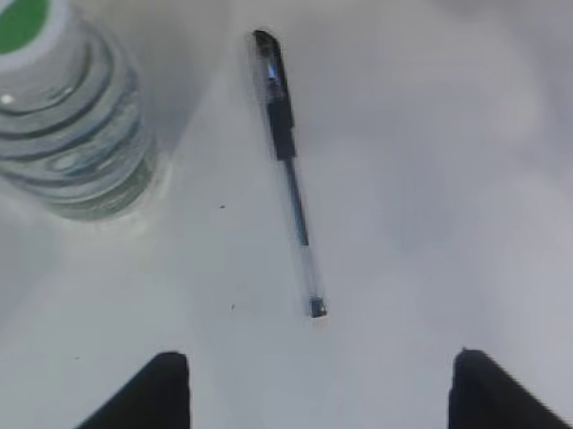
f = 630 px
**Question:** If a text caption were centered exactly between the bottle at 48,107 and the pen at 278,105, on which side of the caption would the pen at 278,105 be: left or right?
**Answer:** right

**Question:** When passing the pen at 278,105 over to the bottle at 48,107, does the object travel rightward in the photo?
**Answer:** no

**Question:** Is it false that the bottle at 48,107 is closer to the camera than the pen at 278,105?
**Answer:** no

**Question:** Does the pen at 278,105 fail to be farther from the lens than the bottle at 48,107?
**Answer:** no

